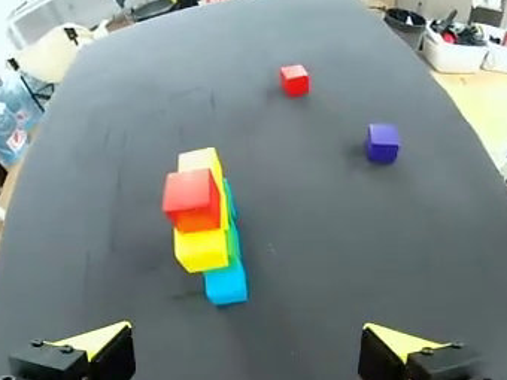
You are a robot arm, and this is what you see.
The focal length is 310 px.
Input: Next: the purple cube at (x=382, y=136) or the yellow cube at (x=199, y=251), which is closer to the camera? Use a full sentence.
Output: The nearer to the camera, of the purple cube at (x=382, y=136) and the yellow cube at (x=199, y=251), is the yellow cube.
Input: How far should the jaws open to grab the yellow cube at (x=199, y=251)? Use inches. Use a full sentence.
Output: A gripper closing on the yellow cube at (x=199, y=251) needs an opening of about 1.4 inches.
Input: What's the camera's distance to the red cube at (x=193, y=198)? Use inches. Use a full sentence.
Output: The range from the camera to the red cube at (x=193, y=198) is 7.5 inches.
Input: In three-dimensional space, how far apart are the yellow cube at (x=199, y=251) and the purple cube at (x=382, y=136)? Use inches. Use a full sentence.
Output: The segment joining the yellow cube at (x=199, y=251) and the purple cube at (x=382, y=136) has a length of 9.0 inches.
